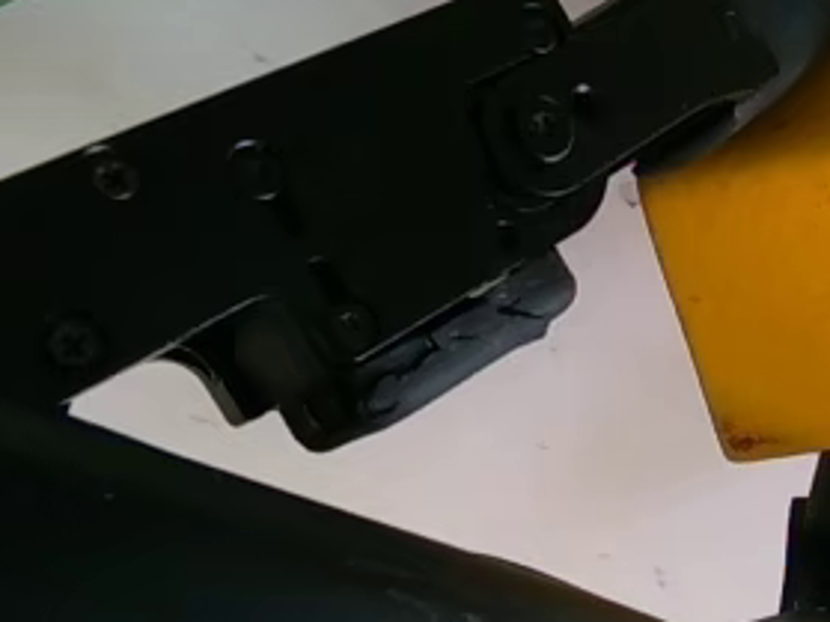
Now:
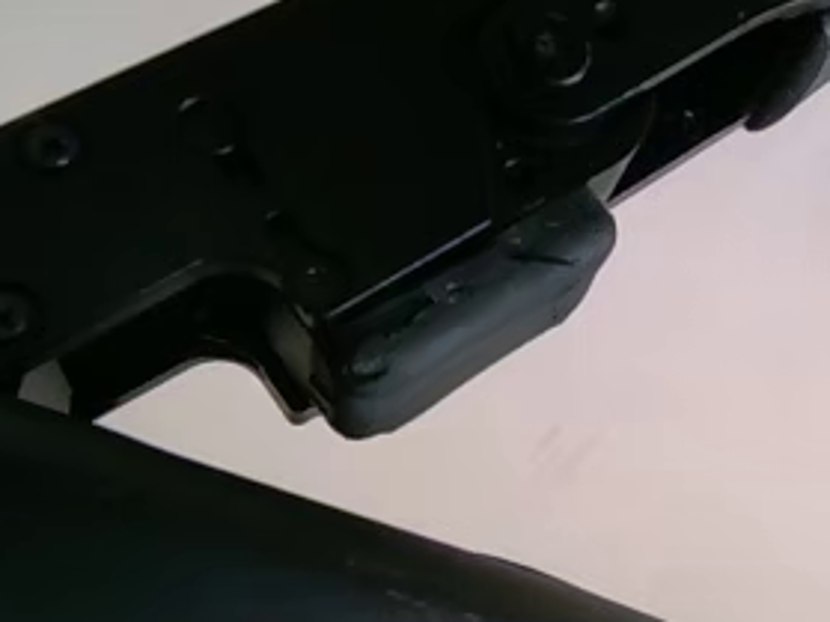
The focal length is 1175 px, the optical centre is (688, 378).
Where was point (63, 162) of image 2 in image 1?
on the gripper
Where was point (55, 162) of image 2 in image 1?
on the gripper
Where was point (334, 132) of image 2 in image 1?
on the gripper
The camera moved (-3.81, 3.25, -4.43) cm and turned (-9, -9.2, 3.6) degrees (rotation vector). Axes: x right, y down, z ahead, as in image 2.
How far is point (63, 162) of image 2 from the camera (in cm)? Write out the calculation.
Match in image 1: it moves with the camera, so can't triangulate
Depth by eye: about 7.3 cm
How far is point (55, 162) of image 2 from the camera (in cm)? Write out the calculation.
Match in image 1: it moves with the camera, so can't triangulate
Depth by eye: about 7.3 cm
